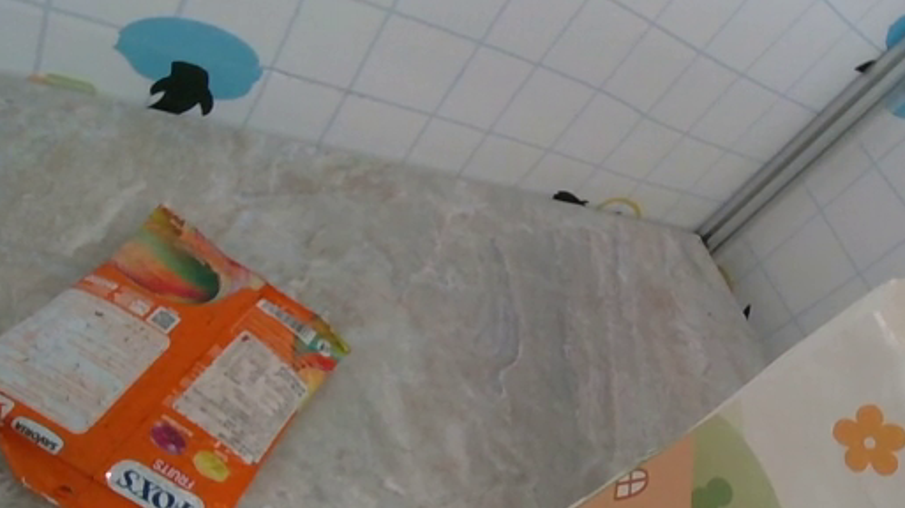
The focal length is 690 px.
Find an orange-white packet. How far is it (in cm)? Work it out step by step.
Location: (143, 395)
Edges: (41, 308), (261, 461)
Size in pixels = √((261 - 41)² + (461 - 308)²) = 268 px
Real size ≈ 12.5 cm
Depth = focal length × real size / size in pixels = 690 × 12.5 / 268 = 32.2 cm
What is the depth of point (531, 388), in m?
0.52
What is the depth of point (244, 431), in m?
0.35
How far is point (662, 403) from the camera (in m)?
0.61
